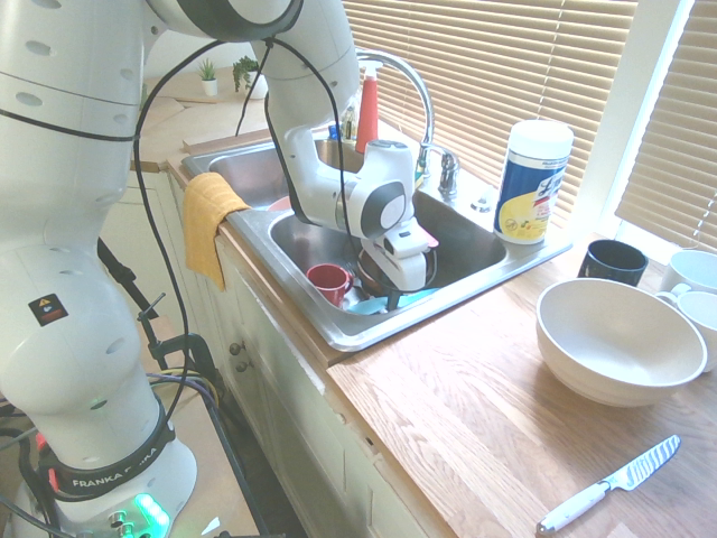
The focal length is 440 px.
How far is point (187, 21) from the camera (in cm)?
34.9
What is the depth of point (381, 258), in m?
0.839
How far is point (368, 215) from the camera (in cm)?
64.8
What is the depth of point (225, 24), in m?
0.325
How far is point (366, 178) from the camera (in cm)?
66.4
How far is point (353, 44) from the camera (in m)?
0.484
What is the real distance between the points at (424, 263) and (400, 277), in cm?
5.0
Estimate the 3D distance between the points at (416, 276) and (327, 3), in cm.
44.7
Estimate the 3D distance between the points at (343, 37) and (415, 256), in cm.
38.6
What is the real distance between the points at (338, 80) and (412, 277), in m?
0.373
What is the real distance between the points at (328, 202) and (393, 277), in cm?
21.0
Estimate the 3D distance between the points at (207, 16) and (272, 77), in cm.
16.3
